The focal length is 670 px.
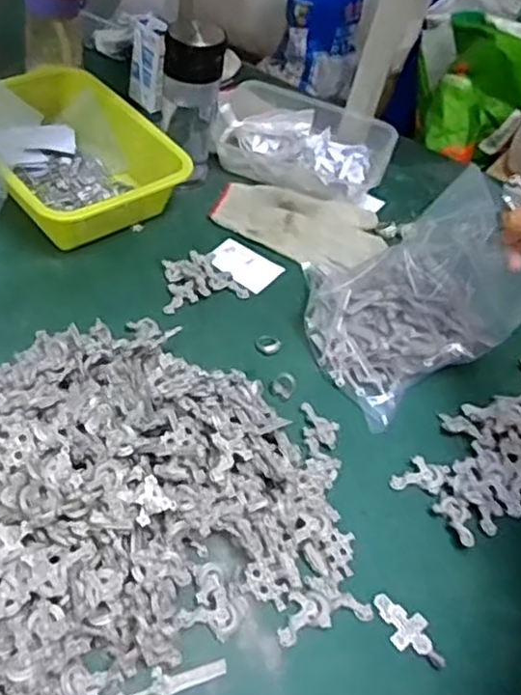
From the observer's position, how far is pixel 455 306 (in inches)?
26.51

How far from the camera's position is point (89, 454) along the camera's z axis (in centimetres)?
48.4

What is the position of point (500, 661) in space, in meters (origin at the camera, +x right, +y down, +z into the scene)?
(0.164, 0.220, 0.512)

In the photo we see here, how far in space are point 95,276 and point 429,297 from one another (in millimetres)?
334

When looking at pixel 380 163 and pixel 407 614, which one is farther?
pixel 380 163

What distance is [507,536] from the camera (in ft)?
1.900

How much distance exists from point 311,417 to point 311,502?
95 mm

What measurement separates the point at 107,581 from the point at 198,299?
0.327 m

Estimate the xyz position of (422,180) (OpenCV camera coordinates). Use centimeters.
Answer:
(20.6, -22.3, 91.1)

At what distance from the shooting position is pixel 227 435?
20.82 inches

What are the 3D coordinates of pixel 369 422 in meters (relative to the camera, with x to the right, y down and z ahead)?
(0.093, 0.065, 0.629)

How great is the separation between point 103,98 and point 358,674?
66.3cm

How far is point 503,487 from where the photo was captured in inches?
23.79

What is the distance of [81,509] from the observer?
0.453 metres

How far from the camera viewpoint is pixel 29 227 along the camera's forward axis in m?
0.697

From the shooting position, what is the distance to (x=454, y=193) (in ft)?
2.297

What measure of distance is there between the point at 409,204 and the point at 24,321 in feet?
1.679

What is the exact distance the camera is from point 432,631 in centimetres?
51.2

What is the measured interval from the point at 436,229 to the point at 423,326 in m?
0.124
